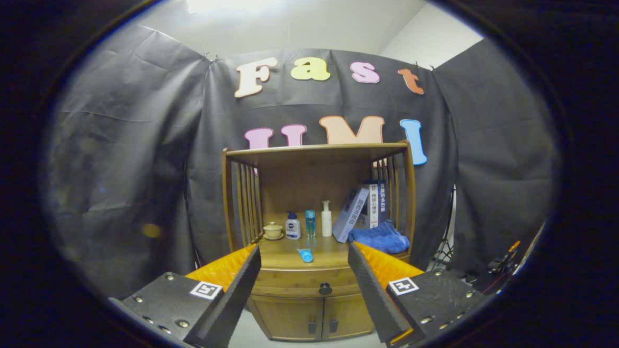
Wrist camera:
### So how far is the surface at (x=237, y=159) from the surface at (x=383, y=96) (mm)? A rough figure will do.
about 919 mm

### So how far is the surface at (x=361, y=120) from the surface at (x=268, y=113) (mm)? A rough figure will do.
about 500 mm

### So how far is the surface at (x=209, y=207) from the surface at (x=292, y=244) (mm)? A rough figure will do.
about 473 mm

### Judge whether the surface at (x=420, y=173) lies more than 600 mm away from the camera. Answer yes or no.
yes

### is the surface at (x=383, y=96) nearer to camera compared to the surface at (x=237, y=159)
Answer yes or no.
no

### Can you tell me whether the surface at (x=292, y=244) or the surface at (x=209, y=207) is closer to the camera?
the surface at (x=292, y=244)

